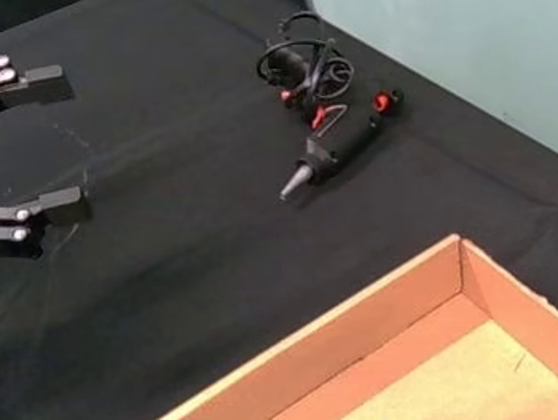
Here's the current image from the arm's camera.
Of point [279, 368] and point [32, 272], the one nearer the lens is point [279, 368].
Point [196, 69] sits 55.9cm from the camera.
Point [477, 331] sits 30.1cm from the camera.
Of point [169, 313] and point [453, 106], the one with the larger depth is point [453, 106].
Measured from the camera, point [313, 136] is 41.5cm away.
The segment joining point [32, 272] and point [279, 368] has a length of 20.5cm.
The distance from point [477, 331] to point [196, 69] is 35.5cm.
